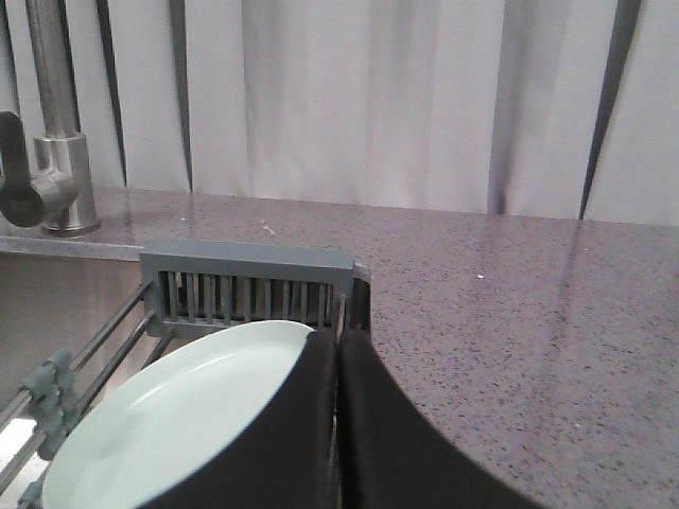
est. distance the plate located at <181, 415> to the spot at <203, 305> - 112 mm
nearer the camera, the plate located at <181, 415> or the spot at <423, 178> - the plate located at <181, 415>
depth to the spot at <249, 54> - 554 mm
the spot at <483, 463> or the spot at <203, 305> farther away - the spot at <203, 305>
the spot at <59, 432> camera distance - 331 mm
the spot at <303, 262> depth from viewpoint - 419 mm
